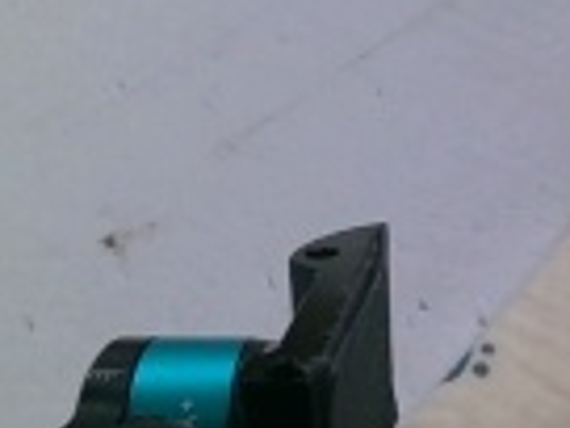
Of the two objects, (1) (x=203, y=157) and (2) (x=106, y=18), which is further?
(2) (x=106, y=18)

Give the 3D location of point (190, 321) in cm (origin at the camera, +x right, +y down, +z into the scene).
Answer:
(-2.0, 2.4, 21.0)

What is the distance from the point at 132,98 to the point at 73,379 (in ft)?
0.302

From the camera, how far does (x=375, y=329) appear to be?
0.092 m

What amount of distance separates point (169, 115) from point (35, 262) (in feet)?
0.190

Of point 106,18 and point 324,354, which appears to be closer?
point 324,354

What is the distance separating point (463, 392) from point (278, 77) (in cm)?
13.0

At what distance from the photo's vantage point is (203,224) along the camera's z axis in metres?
0.231

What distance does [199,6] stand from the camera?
29.6 centimetres

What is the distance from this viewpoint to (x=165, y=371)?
0.083 metres

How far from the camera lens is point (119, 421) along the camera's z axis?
0.267 ft

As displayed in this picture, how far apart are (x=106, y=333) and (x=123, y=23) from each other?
117 millimetres

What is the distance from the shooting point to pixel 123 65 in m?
0.277

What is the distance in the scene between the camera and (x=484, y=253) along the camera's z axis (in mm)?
220

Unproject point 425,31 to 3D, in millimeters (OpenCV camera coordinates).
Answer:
(44, -57, 286)

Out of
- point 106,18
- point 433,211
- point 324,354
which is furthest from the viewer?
point 106,18

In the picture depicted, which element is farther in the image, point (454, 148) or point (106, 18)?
point (106, 18)

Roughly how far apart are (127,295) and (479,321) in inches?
3.14

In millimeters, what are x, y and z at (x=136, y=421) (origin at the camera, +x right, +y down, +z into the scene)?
(-12, 18, 82)

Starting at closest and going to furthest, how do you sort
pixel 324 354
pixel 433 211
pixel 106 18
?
pixel 324 354 → pixel 433 211 → pixel 106 18

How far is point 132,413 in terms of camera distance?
0.269ft

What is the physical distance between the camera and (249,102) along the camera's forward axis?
0.264m

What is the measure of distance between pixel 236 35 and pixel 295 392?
22.3cm
